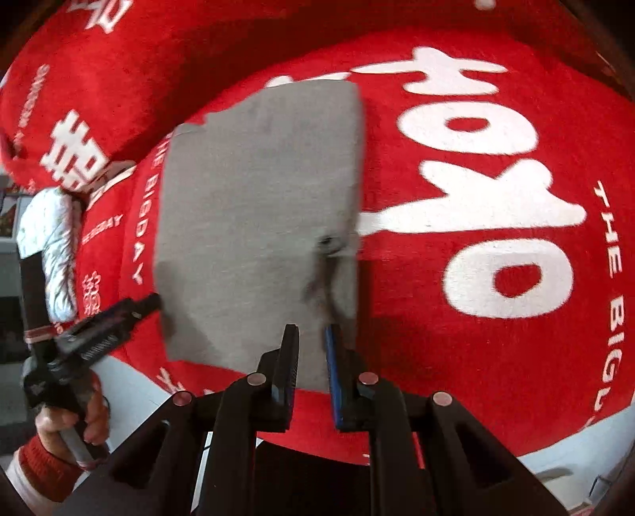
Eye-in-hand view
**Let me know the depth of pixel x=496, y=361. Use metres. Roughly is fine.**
0.14 meters

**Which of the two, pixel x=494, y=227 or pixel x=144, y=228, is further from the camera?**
pixel x=144, y=228

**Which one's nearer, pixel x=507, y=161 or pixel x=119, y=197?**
pixel x=507, y=161

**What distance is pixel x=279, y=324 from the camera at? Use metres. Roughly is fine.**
0.16 meters

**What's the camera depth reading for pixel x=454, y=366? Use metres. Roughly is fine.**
0.15 meters

